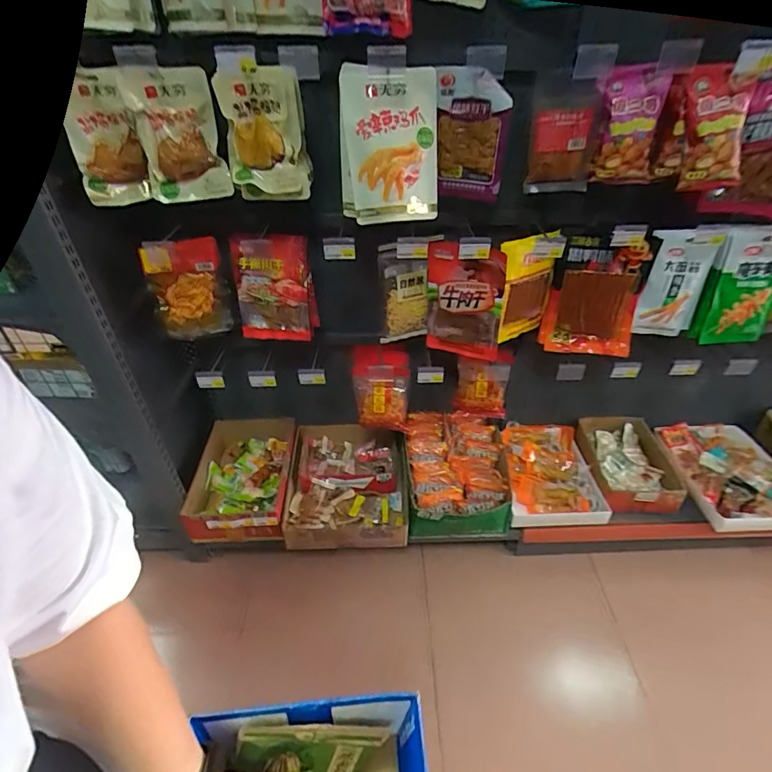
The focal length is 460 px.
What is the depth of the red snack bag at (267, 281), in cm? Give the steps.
Edge pixels: (272, 234), (272, 339)
Real size ≈ 23.2 cm
Size in pixels = 339 − 234 = 105 px
Depth = focal length × real size ÷ size in pixels = 460 × 23.2 ÷ 105 = 101.6 cm
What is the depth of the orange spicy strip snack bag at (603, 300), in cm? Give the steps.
Edge pixels: (620, 227), (588, 355)
Real size ≈ 29.2 cm
Size in pixels = √((620 − 588)² + (355 − 227)²) = 132 px
Depth = focal length × real size ÷ size in pixels = 460 × 29.2 ÷ 132 = 101.8 cm
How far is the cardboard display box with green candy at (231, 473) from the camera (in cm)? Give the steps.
Edge pixels: (238, 420), (238, 543)
Real size ≈ 35.2 cm
Size in pixels = 543 − 420 = 123 px
Depth = focal length × real size ÷ size in pixels = 460 × 35.2 ÷ 123 = 131.6 cm
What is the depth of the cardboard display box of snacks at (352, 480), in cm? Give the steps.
Edge pixels: (288, 489), (408, 489)
Real size ≈ 34.5 cm
Size in pixels = 408 − 288 = 120 px
Depth = focal length × real size ÷ size in pixels = 460 × 34.5 ÷ 120 = 132.2 cm
